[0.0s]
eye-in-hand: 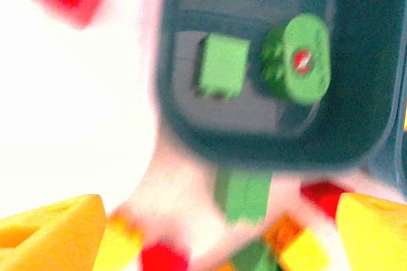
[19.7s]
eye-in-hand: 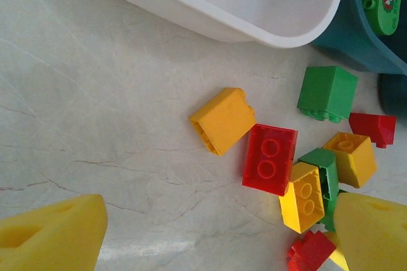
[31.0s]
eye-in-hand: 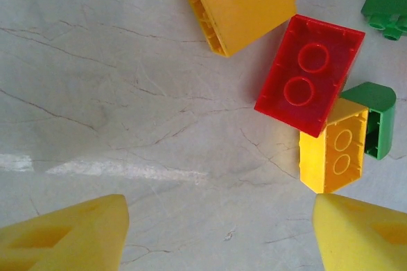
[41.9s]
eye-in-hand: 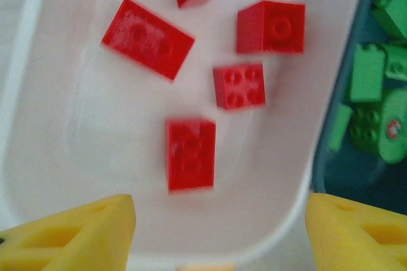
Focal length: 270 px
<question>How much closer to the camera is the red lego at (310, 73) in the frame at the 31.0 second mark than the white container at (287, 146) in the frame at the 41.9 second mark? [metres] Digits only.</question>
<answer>0.06</answer>
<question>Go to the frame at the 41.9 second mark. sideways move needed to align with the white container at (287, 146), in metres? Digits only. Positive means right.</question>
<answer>0.05</answer>
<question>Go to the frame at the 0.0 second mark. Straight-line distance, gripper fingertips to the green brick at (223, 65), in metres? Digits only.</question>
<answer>0.12</answer>
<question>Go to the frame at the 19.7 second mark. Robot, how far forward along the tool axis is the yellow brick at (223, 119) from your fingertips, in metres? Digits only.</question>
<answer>0.09</answer>
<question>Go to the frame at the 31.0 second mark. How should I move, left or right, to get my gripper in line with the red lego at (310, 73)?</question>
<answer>right</answer>
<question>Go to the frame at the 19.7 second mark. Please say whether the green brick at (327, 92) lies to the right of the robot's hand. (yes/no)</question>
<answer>yes</answer>
